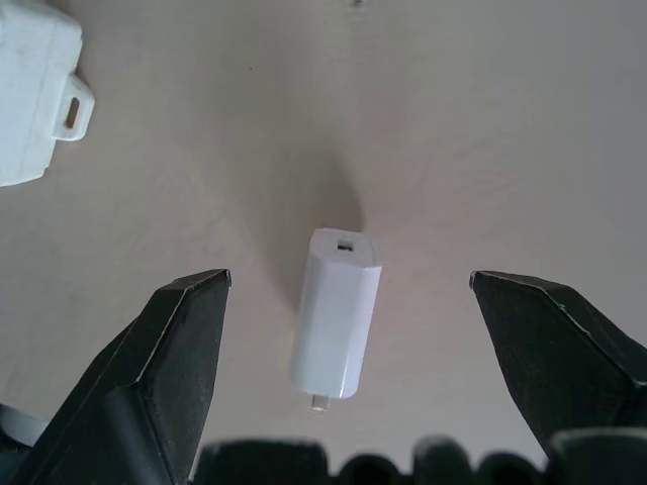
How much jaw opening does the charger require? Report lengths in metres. 0.023 m.
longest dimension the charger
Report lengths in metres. 0.065 m.
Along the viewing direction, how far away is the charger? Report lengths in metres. 0.123 m.
